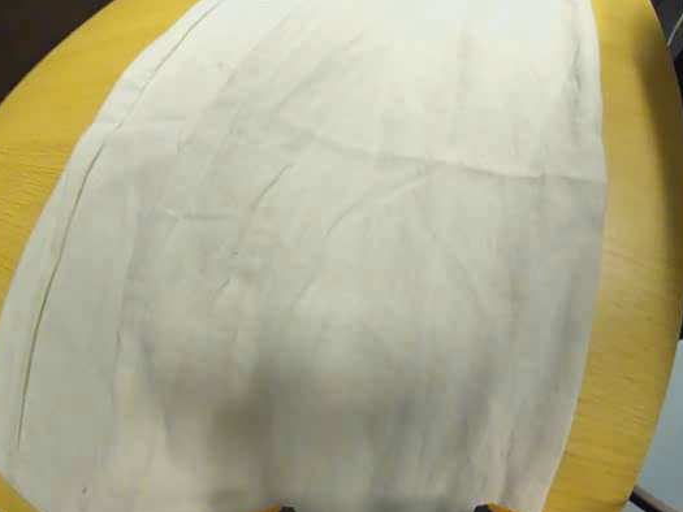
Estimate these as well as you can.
Query: Could you tell me how far apart the white trousers at (332, 281) and the yellow wooden table at (643, 281) really are, in mm? Number only.
Result: 158
Query: Could you tell me how far apart the point at (609, 433) and the point at (419, 364) really are, in mm? Number only.
Result: 100
Query: Could you tell me how far apart the point at (80, 247) and the point at (160, 378) really are, in mm? Number only.
Result: 119
Query: Could you tell me how far apart the point at (279, 78) and the point at (119, 303) really are, in mm? Number only.
Result: 179
